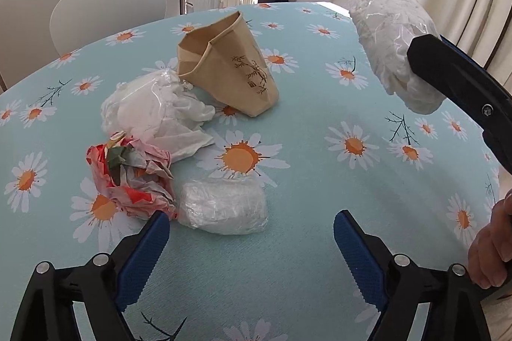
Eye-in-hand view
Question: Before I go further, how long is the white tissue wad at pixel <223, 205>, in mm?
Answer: 52 mm.

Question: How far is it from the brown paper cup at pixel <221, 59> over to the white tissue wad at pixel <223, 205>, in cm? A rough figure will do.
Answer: 11 cm.

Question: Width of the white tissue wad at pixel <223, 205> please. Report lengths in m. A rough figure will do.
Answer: 0.03 m.

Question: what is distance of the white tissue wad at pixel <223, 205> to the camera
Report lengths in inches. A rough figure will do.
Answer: 5 in.

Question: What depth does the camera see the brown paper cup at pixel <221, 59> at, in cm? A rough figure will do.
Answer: 16 cm.

